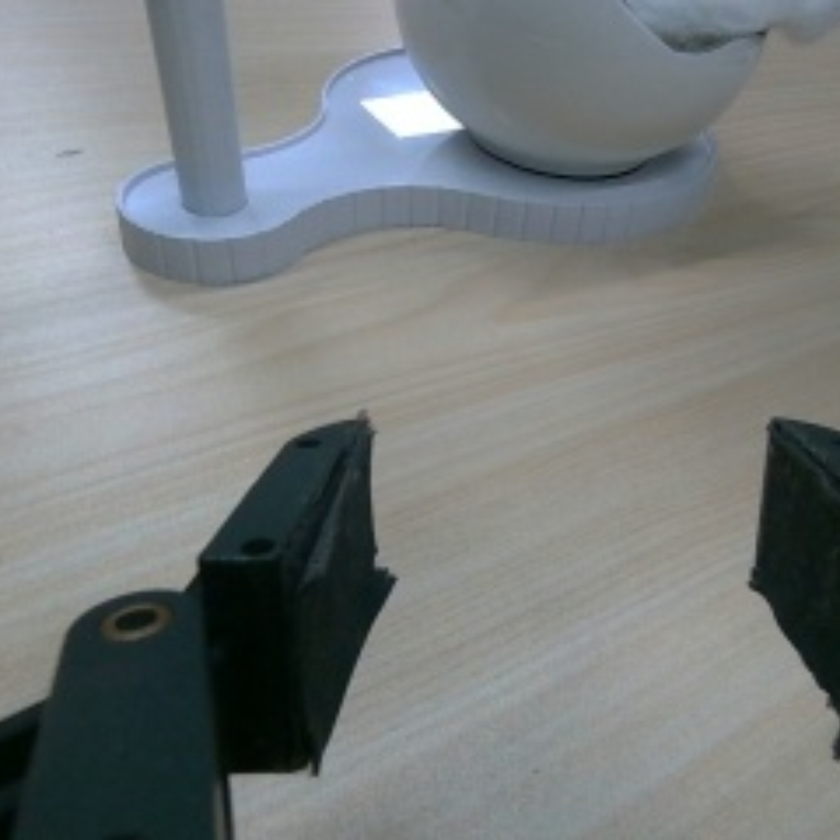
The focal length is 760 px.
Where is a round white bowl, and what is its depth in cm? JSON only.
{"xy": [561, 85], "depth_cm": 23.7}
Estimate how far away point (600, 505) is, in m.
0.19
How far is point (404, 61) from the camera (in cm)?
35.2
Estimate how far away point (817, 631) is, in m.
0.09
